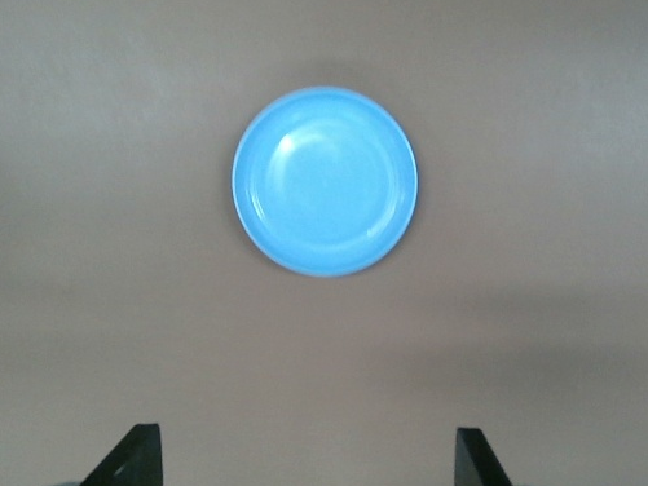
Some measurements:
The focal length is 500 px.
**Question:** Tell me the distance from the camera to the point at (358, 129).
A: 13.3in B: 21.4in
**Answer:** B

**Question:** Tell me how far into the scene the point at (424, 380) sits, measured from the camera.
A: 5.0in B: 23.1in C: 2.3in D: 10.7in
**Answer:** B

**Question:** Work out how far the point at (261, 338) is from the camera's viewpoint.
A: 23.0in B: 12.5in
**Answer:** A

**Question:** How far is the point at (40, 380) from me, looking through this camera?
A: 23.5in B: 40.7in C: 122.2in D: 70.5in
**Answer:** A

**Question:** How distant is the point at (424, 380) from the point at (40, 380)?
A: 10.6in B: 51.1in C: 17.9in D: 30.2in
**Answer:** C

